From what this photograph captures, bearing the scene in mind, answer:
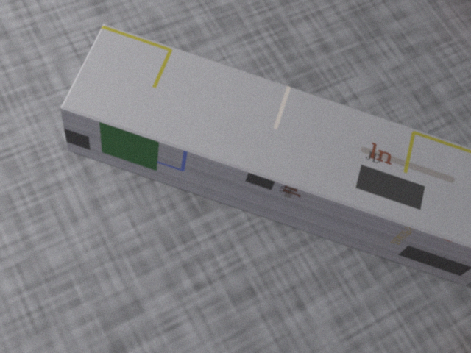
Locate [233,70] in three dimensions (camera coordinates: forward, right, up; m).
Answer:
(0.283, -0.001, 0.045)

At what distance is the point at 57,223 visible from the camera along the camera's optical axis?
283 millimetres

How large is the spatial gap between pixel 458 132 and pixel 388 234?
0.285 feet

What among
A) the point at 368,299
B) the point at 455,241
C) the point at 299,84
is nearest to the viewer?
the point at 455,241

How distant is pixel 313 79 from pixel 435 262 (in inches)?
4.25

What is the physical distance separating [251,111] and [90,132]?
0.217ft

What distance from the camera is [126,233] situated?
28.5cm

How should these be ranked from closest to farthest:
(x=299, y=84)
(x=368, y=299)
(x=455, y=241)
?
(x=455, y=241) < (x=368, y=299) < (x=299, y=84)

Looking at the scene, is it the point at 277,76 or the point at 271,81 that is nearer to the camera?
the point at 271,81

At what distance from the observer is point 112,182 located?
0.966 ft

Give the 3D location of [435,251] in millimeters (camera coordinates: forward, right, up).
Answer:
(275, 82, -31)

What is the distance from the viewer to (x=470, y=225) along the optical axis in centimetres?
26.7

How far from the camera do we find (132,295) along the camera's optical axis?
10.79 inches

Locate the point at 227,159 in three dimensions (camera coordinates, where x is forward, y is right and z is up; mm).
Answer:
(265, -3, 7)

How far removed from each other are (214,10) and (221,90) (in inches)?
3.19

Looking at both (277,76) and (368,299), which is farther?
(277,76)

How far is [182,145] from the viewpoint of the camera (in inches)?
10.41

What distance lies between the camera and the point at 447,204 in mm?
270

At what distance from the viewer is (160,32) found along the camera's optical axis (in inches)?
13.08

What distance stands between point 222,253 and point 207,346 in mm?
40

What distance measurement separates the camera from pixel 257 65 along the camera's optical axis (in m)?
0.332

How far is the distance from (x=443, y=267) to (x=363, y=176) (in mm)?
56
